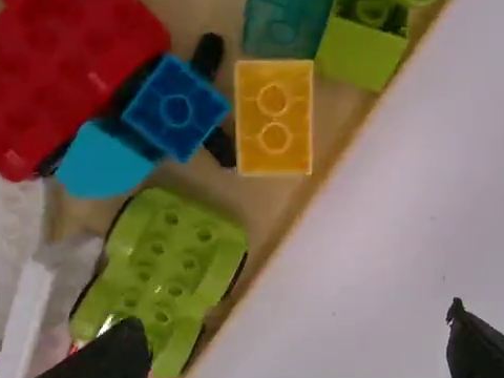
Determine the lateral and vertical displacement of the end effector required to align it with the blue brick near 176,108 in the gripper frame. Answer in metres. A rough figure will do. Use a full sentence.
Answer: To line the gripper up with the blue brick near 176,108 in its own frame, it should move 0.05 m to the left and 0.03 m up.
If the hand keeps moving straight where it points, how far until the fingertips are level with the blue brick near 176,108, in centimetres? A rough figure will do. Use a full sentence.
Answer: Along where the gripper points, the separation between its tips and the blue brick near 176,108 is 10 cm.
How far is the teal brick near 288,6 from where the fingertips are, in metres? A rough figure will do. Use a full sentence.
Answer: Measured from the fingertips, the teal brick near 288,6 is 0.13 m away.
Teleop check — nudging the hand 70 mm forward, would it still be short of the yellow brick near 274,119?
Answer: Yes.
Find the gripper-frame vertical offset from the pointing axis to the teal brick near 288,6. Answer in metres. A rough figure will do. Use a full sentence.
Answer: The TCP, moving up or down in the end effector's frame to center on the teal brick near 288,6, needs to go 0.07 m up.
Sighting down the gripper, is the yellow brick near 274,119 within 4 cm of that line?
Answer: Yes.
